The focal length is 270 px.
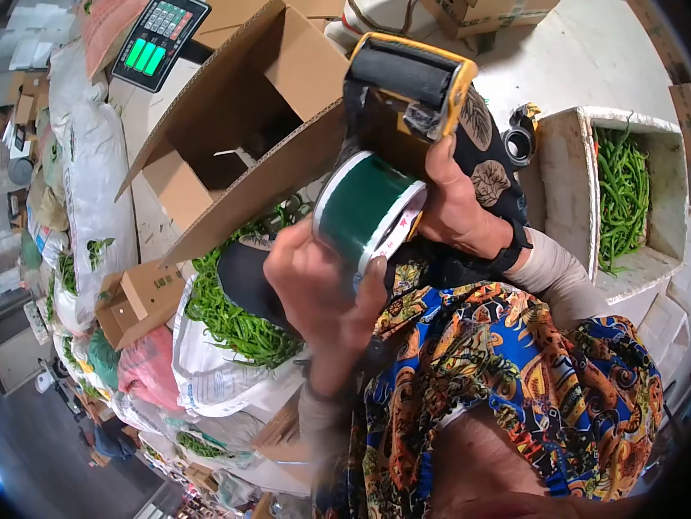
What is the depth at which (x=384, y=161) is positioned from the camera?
0.173 metres

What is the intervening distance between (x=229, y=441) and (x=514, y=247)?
138.7 centimetres

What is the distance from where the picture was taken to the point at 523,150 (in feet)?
1.791

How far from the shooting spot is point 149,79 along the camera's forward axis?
0.364 m

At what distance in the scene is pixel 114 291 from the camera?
2.422 ft

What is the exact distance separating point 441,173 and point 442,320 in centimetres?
20.9

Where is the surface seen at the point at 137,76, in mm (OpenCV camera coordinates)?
(-457, -406, 344)

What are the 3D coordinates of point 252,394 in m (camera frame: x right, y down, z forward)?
(-0.290, 0.441, 0.737)

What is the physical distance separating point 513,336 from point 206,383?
3.204ft

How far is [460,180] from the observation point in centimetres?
16.5

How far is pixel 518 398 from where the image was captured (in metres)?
0.144

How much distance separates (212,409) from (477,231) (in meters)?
1.075

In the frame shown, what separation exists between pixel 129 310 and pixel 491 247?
1319 mm

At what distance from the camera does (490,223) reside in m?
0.219

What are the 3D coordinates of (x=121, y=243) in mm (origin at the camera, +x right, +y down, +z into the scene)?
(-893, -50, 780)

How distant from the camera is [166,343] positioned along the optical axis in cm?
90.8

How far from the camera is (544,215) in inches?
22.83
